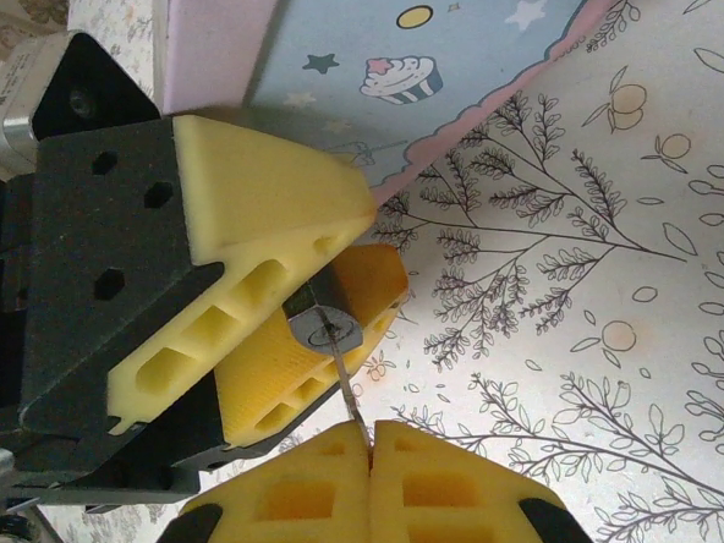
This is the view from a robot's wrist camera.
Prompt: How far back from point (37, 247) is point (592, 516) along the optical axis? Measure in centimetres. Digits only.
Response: 5.3

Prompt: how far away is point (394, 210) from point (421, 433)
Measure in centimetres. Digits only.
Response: 12.8

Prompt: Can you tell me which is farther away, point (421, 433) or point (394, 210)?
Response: point (394, 210)

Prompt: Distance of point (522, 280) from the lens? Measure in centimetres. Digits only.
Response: 15.8

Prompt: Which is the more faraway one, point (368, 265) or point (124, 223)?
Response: point (368, 265)

